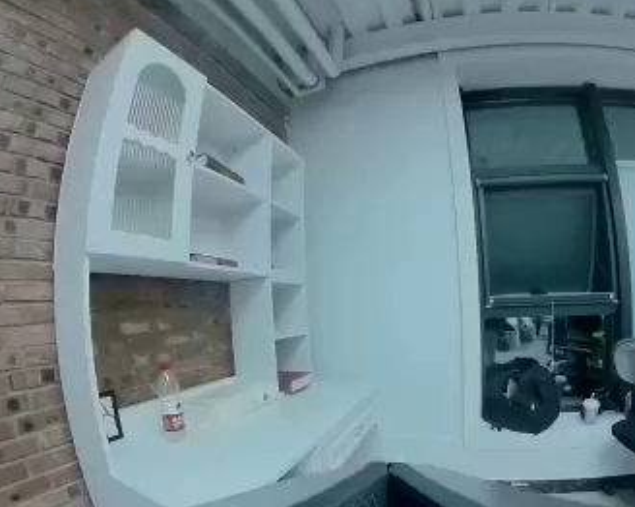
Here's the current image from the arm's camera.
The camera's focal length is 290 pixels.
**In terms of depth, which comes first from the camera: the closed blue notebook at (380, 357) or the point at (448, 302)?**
No closed blue notebook in this image.

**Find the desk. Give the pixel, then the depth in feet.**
(250, 442), 2 feet

